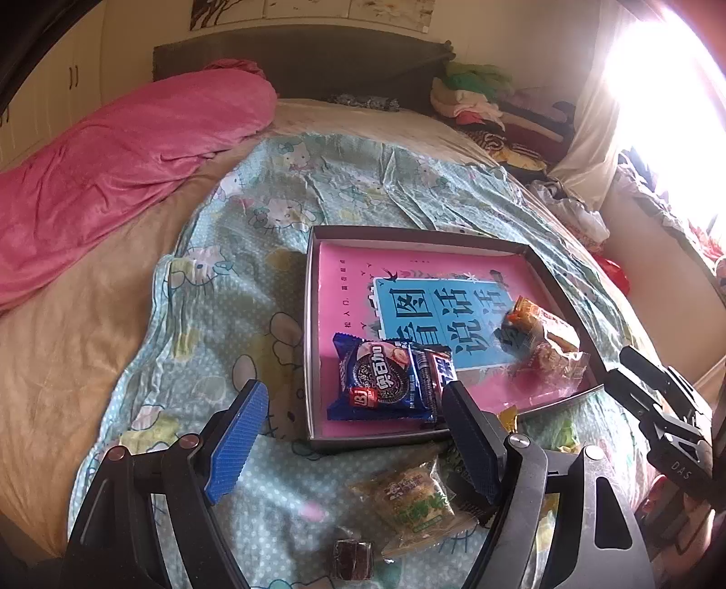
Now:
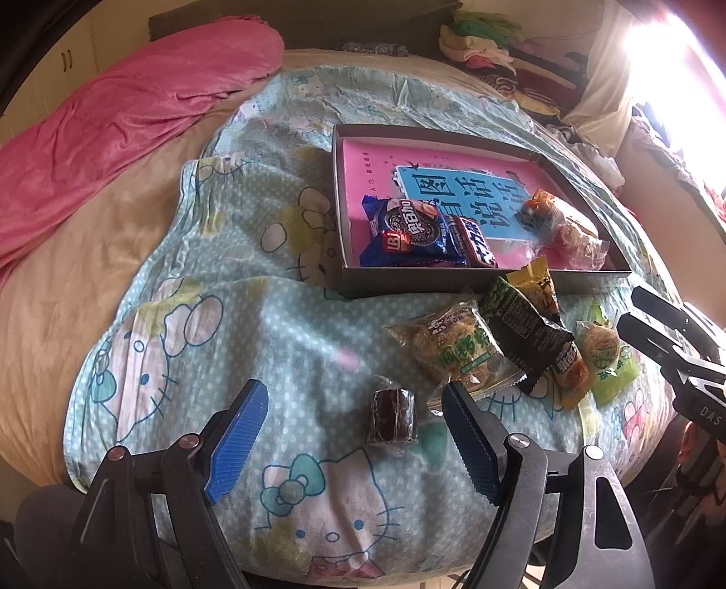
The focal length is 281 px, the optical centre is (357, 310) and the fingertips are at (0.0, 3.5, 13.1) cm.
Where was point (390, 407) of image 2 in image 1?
[349, 556]
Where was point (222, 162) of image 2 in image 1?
[194, 270]
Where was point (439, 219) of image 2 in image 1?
[409, 369]
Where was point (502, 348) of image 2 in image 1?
[456, 501]
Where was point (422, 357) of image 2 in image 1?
[381, 512]
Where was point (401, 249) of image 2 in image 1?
[368, 405]
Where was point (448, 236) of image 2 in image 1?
[416, 391]
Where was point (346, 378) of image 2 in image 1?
[312, 526]
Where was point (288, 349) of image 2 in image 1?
[260, 505]
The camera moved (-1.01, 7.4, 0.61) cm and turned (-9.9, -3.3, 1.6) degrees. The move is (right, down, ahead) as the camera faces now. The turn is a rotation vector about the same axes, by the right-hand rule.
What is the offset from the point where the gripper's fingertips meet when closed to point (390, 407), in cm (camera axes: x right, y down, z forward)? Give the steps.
Match in image 1: (349, 556)
Lens distortion: too large to triangulate
Estimated depth ~ 13.6 cm
Right of the camera ~ 1.7 cm
Down from the camera ~ 5.0 cm
Offset = (right, down, depth) - fingertips = (1.7, 5.0, 13.6) - (0.0, 3.5, 13.1) = (1.7, 1.5, 0.5) cm
Between the fingers? maybe
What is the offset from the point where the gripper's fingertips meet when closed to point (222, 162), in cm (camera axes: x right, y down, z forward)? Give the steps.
Match in image 1: (194, 270)
Lens distortion: too large to triangulate
Estimated depth ~ 23.2 cm
Right of the camera ~ -13.7 cm
Down from the camera ~ -15.0 cm
Offset = (right, down, depth) - fingertips = (-13.7, -15.0, 23.2) - (0.0, 3.5, 13.1) = (-13.7, -18.5, 10.1) cm
Between the fingers? no
